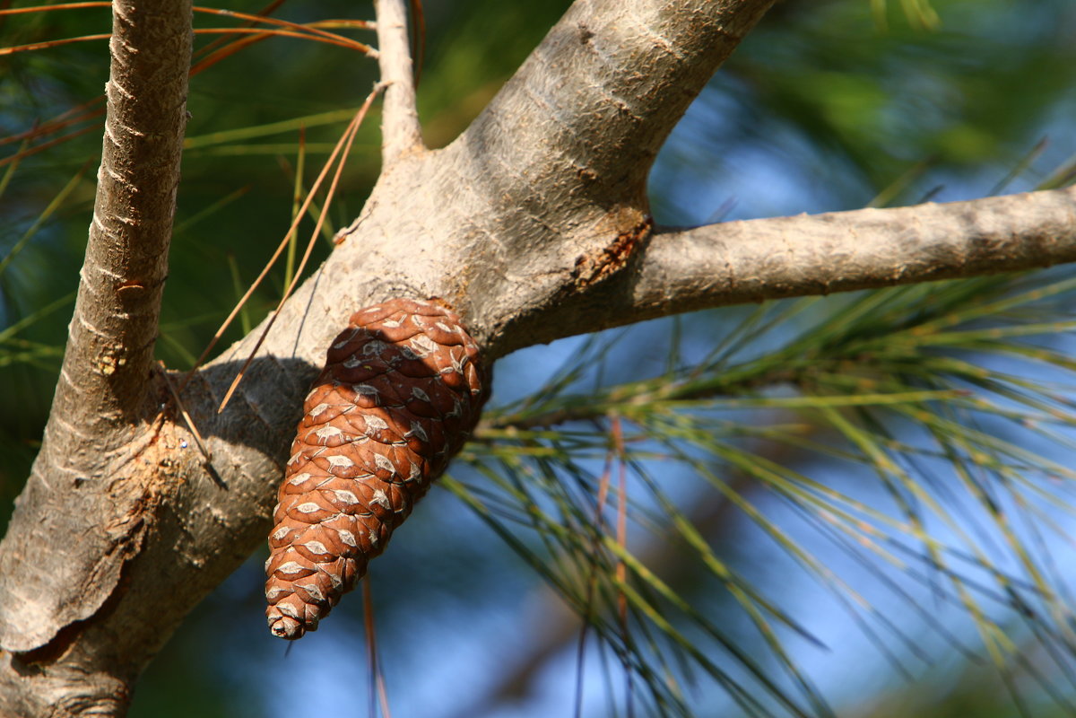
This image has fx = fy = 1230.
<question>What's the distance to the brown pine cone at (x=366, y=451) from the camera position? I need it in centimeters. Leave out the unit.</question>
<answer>29.1</answer>
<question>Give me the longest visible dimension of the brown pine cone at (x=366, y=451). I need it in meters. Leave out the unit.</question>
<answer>0.087</answer>
